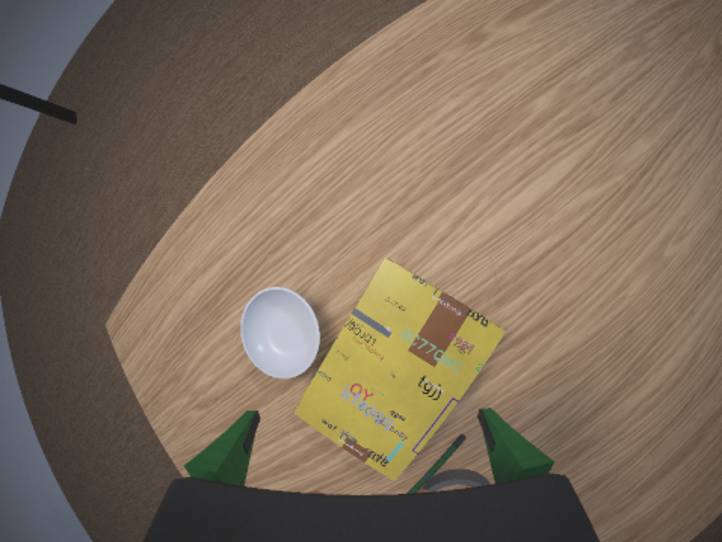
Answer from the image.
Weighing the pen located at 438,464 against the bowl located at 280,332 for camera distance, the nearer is the pen.
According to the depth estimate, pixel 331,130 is 39 centimeters from the camera.
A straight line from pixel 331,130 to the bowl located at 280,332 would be 26 centimeters long.
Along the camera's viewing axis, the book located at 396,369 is 33 centimeters out.
